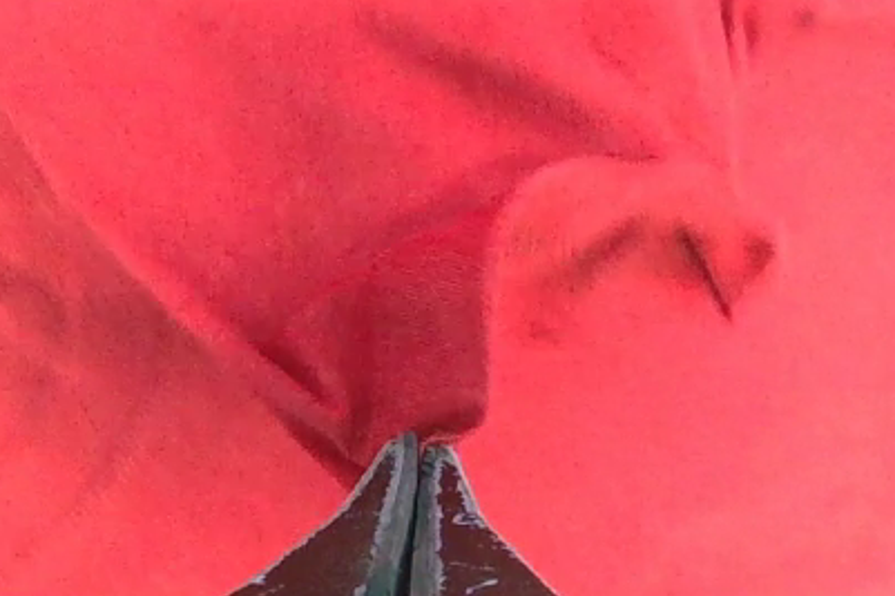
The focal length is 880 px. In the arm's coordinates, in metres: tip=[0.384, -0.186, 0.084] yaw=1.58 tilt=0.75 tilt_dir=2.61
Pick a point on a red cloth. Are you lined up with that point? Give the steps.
Red cloth: at (251, 152)
Going straight down, the gripper lands at: (344, 396)
Error right in the image: about -0.015 m
Error up in the image: about 0.050 m
Image right, in the arm's axes = (cos(yaw), sin(yaw)) = (cos(1.58), sin(1.58)) = (-0.009, 1.000)
Image up, in the arm's axes = (-sin(yaw), cos(yaw)) = (-1.000, -0.009)
Move = error right * image right + error up * image up = -0.015 * (-0.009, 1.000) + 0.050 * (-1.000, -0.009) = (-0.050, -0.015) m
Goal = tip + move = (0.384, -0.186) + (-0.050, -0.015) = (0.334, -0.201) m
Length of the move = sqrt((-0.050)^2 + (-0.015)^2) = 0.052 m
Lined up (within 0.02 m)? 0.052 >= 0.02, so no
